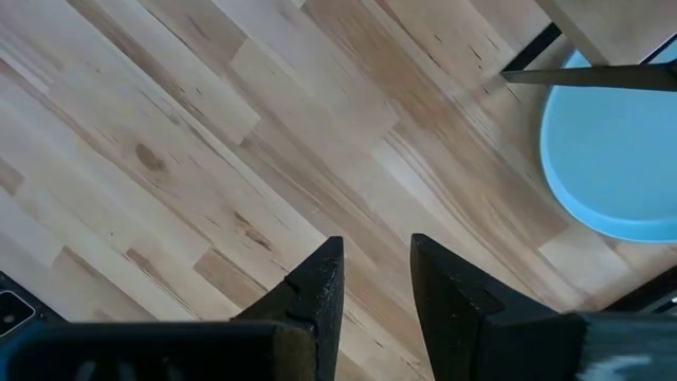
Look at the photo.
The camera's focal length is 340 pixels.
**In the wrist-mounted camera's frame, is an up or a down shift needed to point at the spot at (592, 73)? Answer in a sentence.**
To point right at the spot at (592, 73), the image-frame shift for the gripper is up.

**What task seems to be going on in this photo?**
An open gripper is being positioned over a wooden surface, perhaps to pick something up, though the target isn't clear.

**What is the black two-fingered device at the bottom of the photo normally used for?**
Grasping and holding objects

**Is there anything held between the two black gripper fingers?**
No, the space between the fingers is empty.

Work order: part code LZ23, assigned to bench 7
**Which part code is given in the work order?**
LZ23

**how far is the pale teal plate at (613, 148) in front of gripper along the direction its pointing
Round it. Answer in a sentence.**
The along-axis distance from the fingertips to the pale teal plate at (613, 148) works out to 17 centimeters.

